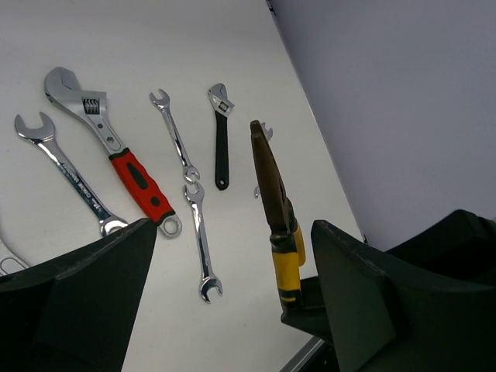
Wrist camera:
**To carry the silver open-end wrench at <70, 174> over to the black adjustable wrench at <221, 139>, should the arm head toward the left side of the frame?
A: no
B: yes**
A

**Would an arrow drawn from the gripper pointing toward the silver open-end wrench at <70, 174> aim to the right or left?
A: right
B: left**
B

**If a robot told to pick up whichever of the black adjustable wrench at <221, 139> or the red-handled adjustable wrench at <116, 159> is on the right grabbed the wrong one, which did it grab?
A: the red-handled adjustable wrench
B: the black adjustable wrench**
A

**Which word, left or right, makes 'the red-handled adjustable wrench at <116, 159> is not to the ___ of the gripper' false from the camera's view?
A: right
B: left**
B

